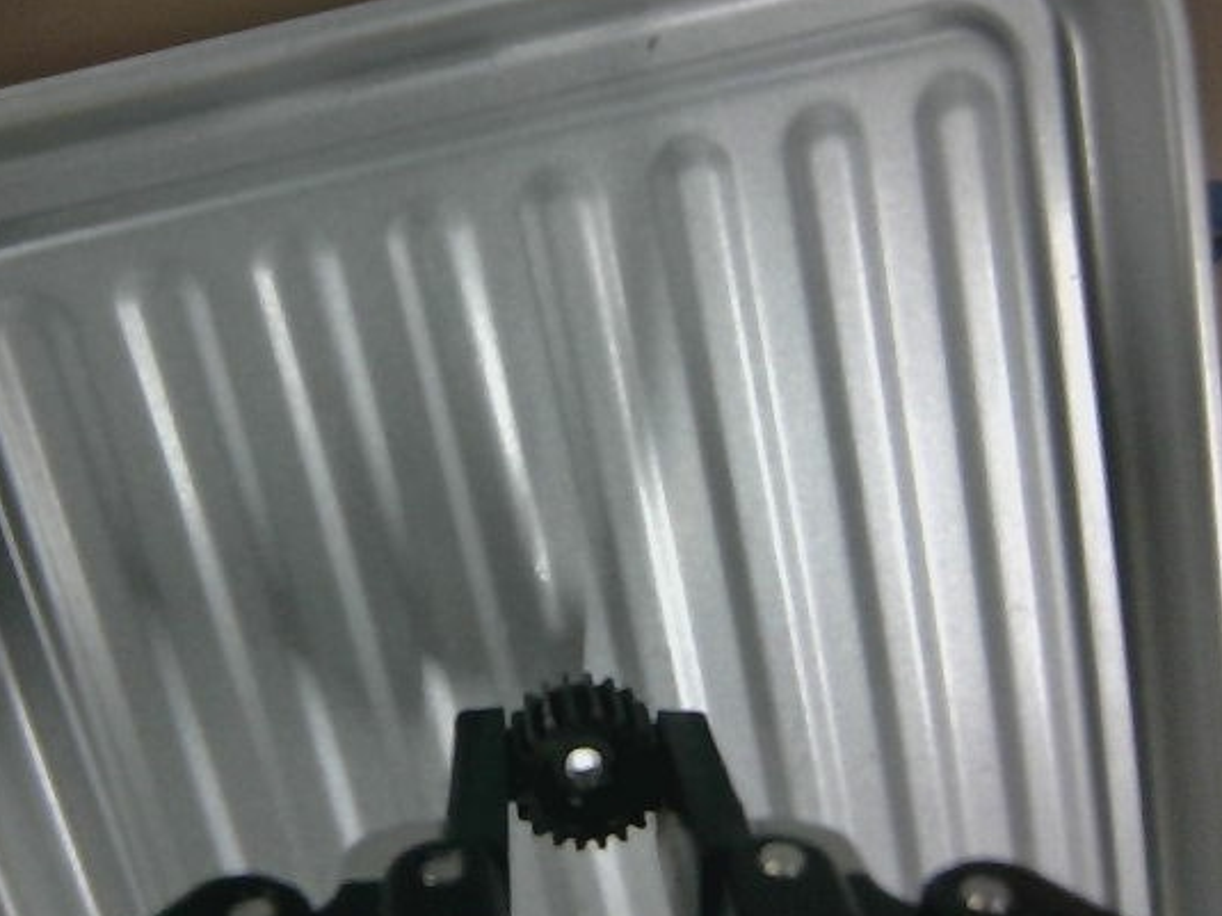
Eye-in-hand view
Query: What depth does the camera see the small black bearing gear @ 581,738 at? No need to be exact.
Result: About 6in
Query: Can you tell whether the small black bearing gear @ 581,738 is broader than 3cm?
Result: No
